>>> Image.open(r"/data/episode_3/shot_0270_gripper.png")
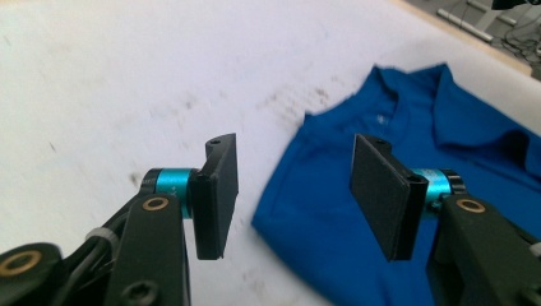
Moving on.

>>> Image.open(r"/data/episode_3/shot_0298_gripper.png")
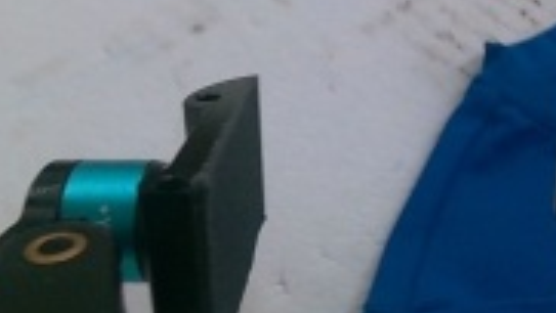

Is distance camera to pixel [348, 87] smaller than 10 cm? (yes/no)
No.
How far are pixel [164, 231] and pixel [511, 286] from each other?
12.4 cm.
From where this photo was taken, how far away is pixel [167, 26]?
22.5 cm.
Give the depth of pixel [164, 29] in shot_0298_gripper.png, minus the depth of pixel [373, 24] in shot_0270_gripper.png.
-17.7 cm.
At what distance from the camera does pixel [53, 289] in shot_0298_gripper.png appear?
6.8 cm.
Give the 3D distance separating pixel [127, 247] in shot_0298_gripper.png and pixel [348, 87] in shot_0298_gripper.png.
14.2 cm.
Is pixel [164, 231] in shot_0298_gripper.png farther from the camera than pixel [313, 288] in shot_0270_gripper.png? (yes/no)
No.
